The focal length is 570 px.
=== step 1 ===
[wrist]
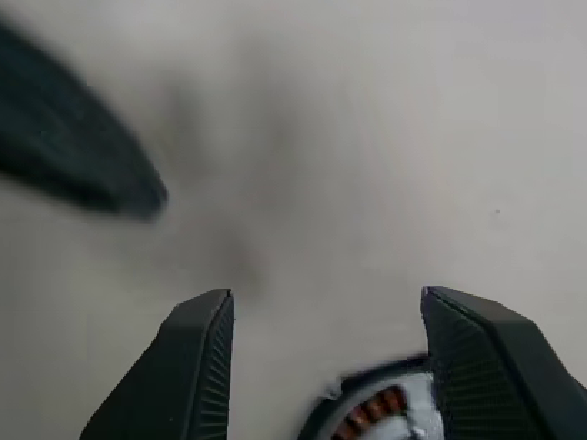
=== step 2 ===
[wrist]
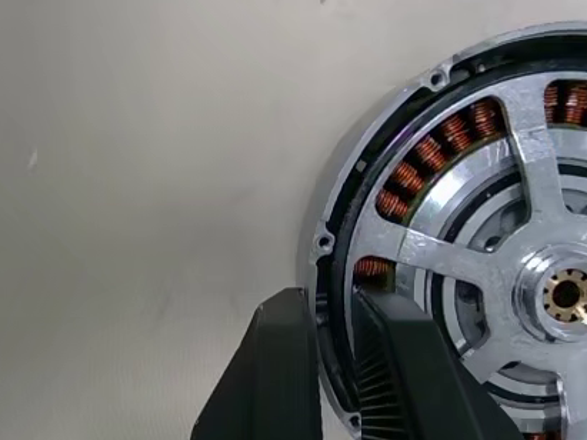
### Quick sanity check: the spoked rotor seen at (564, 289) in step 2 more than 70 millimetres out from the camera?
Yes.

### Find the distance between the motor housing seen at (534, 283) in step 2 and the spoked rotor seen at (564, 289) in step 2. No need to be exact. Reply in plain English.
The distance is about 9 millimetres.

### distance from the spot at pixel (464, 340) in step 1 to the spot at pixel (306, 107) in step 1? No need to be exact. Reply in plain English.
Estimated: 134 millimetres.

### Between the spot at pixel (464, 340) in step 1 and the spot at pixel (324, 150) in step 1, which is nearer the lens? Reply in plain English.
The spot at pixel (464, 340) in step 1, it seems.

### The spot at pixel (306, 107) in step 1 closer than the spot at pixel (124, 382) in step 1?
No.

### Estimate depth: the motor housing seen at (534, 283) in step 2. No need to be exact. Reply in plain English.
That's 103 millimetres.

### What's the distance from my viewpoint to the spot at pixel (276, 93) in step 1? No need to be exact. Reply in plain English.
Roughly 202 millimetres from the viewpoint.

